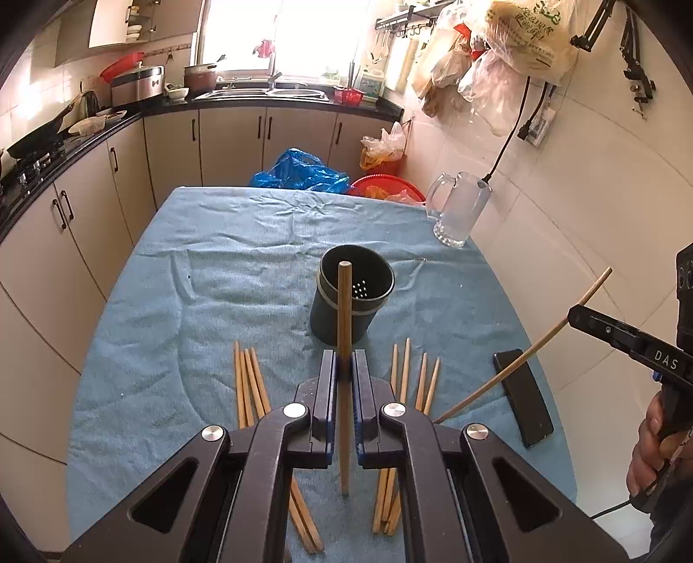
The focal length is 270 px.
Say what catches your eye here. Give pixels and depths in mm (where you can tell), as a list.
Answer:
- black phone [524, 396]: 314 mm
- dark utensil holder [357, 299]
- glass mug [459, 208]
- wrinkled blue cloth [225, 277]: 359 mm

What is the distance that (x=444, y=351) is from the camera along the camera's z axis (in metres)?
0.356

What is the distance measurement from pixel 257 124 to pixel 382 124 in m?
0.665

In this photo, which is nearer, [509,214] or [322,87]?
[509,214]

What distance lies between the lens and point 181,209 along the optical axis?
440 mm

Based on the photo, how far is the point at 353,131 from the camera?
4.113 ft

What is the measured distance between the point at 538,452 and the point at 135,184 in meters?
1.821

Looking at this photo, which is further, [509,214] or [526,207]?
[509,214]

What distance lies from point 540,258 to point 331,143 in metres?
1.194

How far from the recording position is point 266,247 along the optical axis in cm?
41.8

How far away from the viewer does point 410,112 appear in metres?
1.090

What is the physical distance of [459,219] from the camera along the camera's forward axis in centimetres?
50.9

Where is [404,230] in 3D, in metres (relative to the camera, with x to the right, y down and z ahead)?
(0.126, -0.124, 0.544)

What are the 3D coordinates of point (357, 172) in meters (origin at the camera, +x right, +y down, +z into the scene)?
(0.072, -0.677, 1.450)

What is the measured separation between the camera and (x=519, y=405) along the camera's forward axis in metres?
0.303

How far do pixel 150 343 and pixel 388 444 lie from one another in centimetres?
32.0

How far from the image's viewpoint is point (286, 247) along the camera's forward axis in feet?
1.404

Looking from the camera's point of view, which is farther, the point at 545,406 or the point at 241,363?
the point at 545,406
